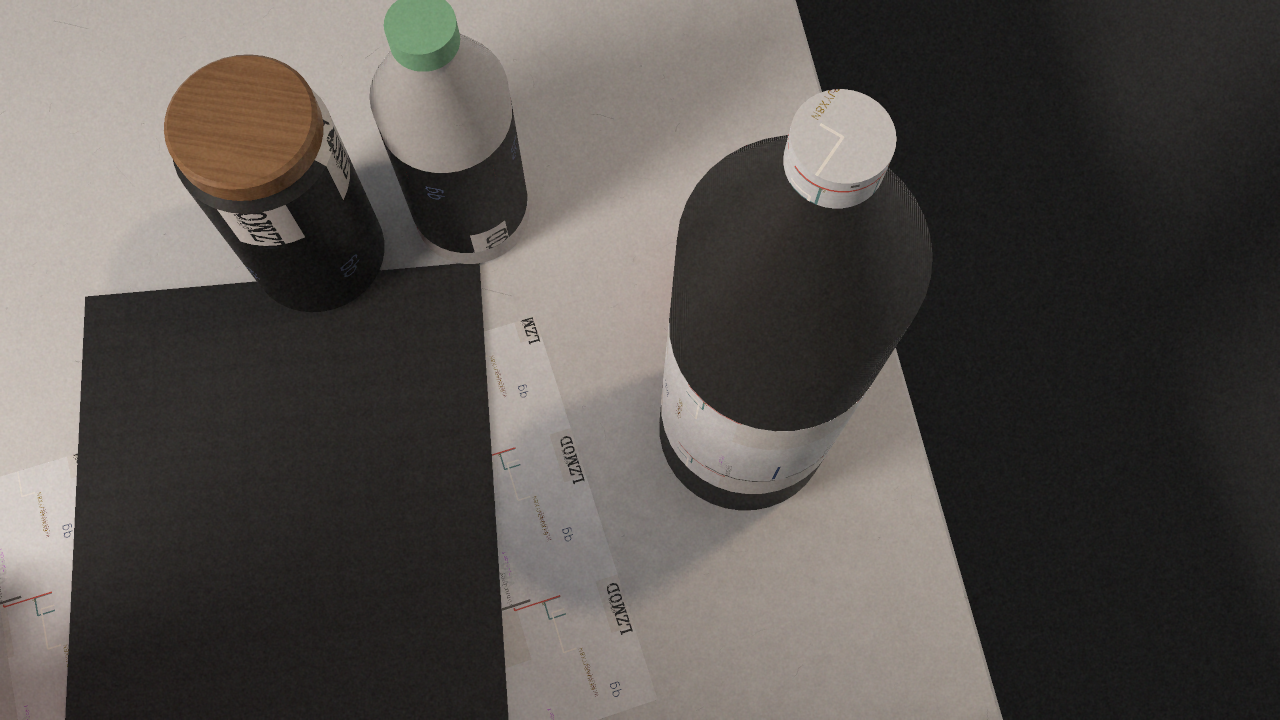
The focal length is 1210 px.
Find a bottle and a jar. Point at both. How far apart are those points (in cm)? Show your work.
Bottle: pixel (450, 134), depth ≈ 53.8 cm
Jar: pixel (275, 180), depth ≈ 51.8 cm
Difference across the image ≈ 7.5 cm
Depth difference = 53.8 − 51.8 = 2.0 cm
Distance = √(difference across the image² + depth difference²) = √(7.5² + 2.0²) = 7.8 cm
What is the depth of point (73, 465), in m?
0.627
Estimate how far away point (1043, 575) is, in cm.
119.0
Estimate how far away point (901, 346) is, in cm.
151.8
